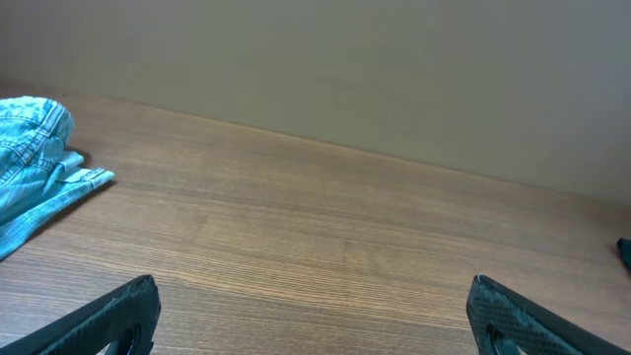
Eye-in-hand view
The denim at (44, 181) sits 375 millimeters from the gripper's fingertips.
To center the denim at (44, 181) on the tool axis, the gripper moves 287 millimeters left and 79 millimeters down.
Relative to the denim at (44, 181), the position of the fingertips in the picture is lower.
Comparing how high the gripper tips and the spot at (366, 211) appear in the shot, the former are lower.
